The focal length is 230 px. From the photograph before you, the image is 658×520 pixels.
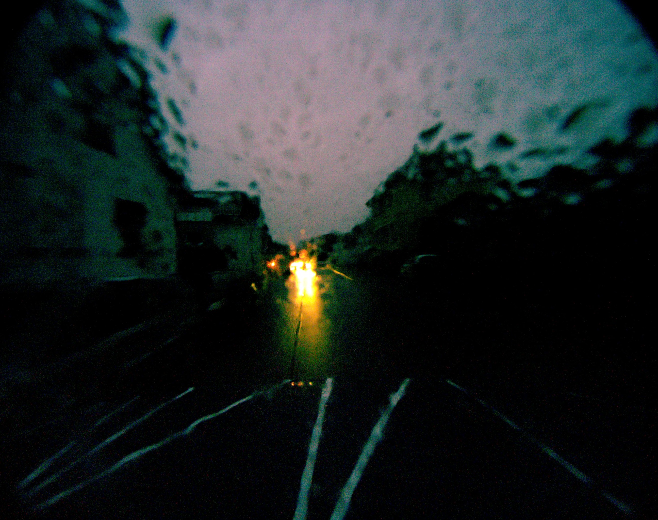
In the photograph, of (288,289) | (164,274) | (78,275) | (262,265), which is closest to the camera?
(78,275)

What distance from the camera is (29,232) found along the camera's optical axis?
4.44 metres

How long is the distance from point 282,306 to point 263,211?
2573 cm

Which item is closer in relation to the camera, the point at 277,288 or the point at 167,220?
the point at 167,220

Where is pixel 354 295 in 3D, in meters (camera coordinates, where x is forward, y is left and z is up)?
(10.10, -1.05, -1.44)

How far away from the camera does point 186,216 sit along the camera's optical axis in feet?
80.1

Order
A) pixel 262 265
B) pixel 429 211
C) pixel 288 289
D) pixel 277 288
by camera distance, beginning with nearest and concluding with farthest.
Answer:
pixel 288 289
pixel 277 288
pixel 429 211
pixel 262 265

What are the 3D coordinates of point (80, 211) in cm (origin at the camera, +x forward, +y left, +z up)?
(544, 589, 119)

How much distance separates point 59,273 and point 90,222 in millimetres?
1444

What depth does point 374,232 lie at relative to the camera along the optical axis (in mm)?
26573

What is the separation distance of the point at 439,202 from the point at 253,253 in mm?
19410

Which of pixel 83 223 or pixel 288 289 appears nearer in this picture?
pixel 83 223

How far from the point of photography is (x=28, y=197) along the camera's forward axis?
443 centimetres

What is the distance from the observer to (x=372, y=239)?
1094 inches

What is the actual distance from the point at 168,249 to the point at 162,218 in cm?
116

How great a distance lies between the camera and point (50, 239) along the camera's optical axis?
15.8 feet

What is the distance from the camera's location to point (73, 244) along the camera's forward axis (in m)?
5.25

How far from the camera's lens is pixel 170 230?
9064mm

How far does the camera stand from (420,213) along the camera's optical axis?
1787 centimetres

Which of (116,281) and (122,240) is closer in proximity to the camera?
(116,281)

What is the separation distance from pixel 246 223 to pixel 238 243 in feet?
8.10

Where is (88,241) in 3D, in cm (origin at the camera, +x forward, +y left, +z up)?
(560, 587, 50)

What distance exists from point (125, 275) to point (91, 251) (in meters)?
1.25
